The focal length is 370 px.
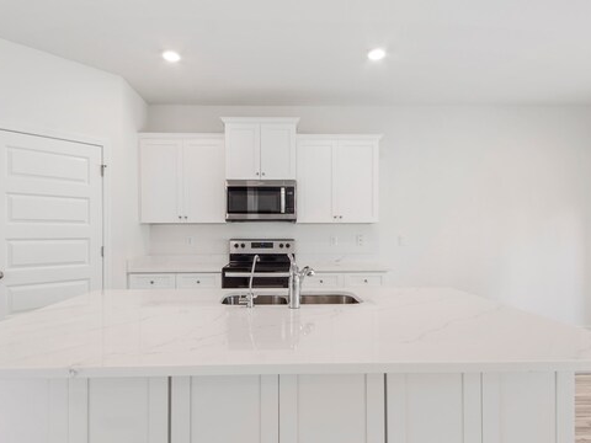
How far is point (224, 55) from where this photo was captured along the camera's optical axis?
9.64 ft

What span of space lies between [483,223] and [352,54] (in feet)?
8.38

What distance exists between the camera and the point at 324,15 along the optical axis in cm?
240

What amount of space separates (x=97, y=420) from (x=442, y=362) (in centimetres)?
107

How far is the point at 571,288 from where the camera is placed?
437 cm

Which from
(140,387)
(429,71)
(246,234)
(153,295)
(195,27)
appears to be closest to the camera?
(140,387)

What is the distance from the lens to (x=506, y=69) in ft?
10.9

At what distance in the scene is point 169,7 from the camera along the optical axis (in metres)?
2.28

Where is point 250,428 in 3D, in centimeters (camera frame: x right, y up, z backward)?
(-15, -66, -119)

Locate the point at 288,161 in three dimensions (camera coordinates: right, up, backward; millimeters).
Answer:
(-75, 608, -3783)

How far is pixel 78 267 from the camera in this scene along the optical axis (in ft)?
9.98

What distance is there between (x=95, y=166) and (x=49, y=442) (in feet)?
8.27

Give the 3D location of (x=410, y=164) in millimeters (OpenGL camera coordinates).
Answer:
(1301, 652, -4292)

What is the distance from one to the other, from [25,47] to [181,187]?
1.68 m

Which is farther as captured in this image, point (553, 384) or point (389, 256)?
point (389, 256)

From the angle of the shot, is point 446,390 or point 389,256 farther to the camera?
point 389,256

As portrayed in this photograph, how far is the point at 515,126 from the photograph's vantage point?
433cm

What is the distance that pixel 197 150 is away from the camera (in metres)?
3.82

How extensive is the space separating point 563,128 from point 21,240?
18.0 ft

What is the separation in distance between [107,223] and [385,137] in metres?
3.04

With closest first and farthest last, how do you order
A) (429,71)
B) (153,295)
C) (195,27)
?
1. (153,295)
2. (195,27)
3. (429,71)

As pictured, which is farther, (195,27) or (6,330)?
(195,27)

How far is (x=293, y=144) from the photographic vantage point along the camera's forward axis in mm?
3789
